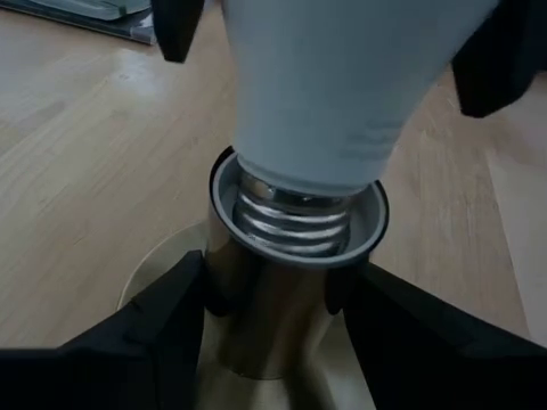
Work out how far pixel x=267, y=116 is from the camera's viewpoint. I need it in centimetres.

The camera is 6.5 cm from pixel x=267, y=116.

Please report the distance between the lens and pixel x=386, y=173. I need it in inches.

About 8.8 in from the camera.

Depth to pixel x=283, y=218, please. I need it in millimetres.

Depth: 75 mm.

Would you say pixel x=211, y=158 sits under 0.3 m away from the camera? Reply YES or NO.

YES

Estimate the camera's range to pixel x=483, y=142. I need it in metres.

Somewhere near 0.264 m.

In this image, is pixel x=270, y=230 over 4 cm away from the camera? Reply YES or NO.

YES

